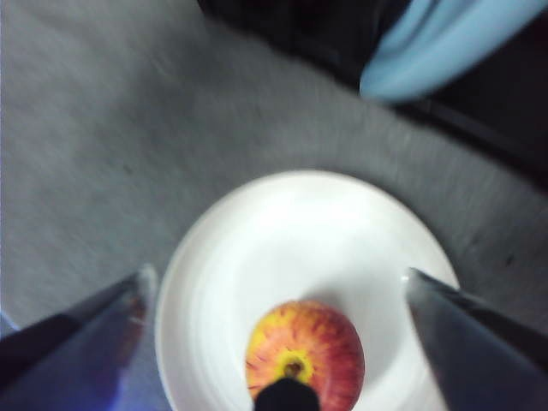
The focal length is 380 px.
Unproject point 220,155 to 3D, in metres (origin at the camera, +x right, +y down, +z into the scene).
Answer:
(-0.050, -0.041, 0.322)

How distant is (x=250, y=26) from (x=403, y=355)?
287mm

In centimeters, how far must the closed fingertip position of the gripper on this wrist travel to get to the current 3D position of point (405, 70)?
12.2

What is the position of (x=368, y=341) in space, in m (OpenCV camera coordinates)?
(0.059, 0.092, 0.260)

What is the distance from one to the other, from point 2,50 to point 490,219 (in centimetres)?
48.1

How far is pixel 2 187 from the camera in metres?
0.348

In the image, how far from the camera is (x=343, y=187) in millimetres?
269

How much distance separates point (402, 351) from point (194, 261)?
0.153 meters

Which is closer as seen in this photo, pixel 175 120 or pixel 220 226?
pixel 220 226

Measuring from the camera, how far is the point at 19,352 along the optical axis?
0.251ft

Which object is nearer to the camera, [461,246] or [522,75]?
[461,246]

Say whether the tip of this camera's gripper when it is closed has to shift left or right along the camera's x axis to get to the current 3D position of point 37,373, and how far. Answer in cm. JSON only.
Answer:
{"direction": "left", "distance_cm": 4.8}

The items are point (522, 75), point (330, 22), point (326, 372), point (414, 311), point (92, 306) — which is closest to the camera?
point (92, 306)

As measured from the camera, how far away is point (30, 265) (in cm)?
32.2

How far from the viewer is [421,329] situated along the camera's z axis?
0.396 feet

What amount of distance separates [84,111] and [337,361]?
311 millimetres

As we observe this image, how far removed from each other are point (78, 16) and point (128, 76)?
9.9cm

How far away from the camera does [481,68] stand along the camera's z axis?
11.75 inches

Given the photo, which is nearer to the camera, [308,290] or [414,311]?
[414,311]

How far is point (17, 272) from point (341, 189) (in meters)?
0.275

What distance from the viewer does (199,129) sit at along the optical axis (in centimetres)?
33.2

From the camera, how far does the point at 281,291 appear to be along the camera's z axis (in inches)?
11.02

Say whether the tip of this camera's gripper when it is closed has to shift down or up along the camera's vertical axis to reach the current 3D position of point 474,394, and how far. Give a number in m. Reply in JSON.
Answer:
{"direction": "down", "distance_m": 0.021}

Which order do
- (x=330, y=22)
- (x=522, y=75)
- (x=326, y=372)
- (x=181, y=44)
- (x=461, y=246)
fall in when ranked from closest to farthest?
1. (x=326, y=372)
2. (x=461, y=246)
3. (x=522, y=75)
4. (x=330, y=22)
5. (x=181, y=44)

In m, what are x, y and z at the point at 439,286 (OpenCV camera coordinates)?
(0.048, 0.025, 0.117)

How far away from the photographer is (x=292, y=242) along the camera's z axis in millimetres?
287

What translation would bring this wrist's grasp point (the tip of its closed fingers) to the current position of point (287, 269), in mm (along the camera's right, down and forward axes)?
(5, 22, 150)
